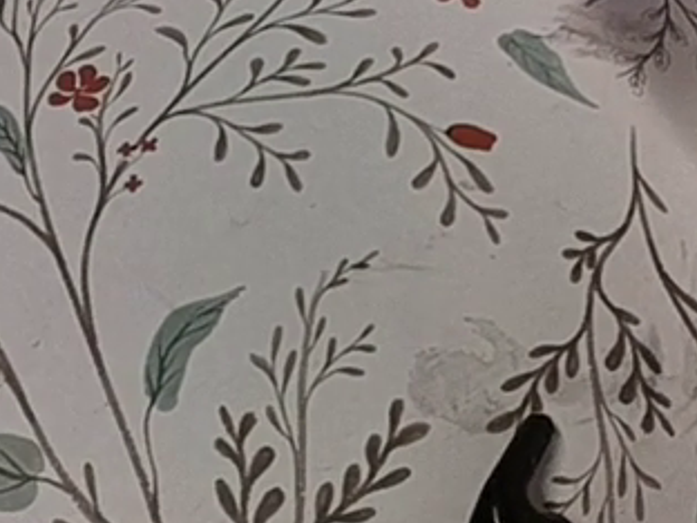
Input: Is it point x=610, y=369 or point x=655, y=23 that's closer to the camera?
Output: point x=610, y=369
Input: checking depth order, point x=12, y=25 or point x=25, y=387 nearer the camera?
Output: point x=25, y=387
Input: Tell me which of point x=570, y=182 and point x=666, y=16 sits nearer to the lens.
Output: point x=570, y=182
